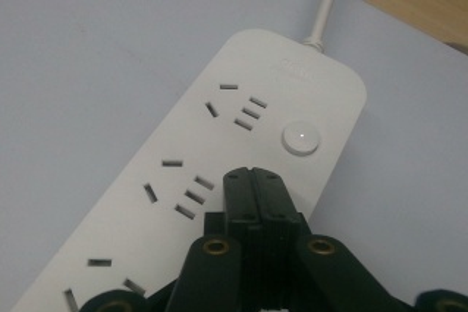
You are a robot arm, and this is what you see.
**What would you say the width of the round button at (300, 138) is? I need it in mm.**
Approximately 14 millimeters.

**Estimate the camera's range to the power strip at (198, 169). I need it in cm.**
It's about 11.4 centimeters away.

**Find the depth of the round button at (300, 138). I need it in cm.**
Approximately 11.9 centimeters.

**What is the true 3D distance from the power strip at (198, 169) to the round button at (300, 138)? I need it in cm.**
Roughly 4.0 centimeters in a straight line.

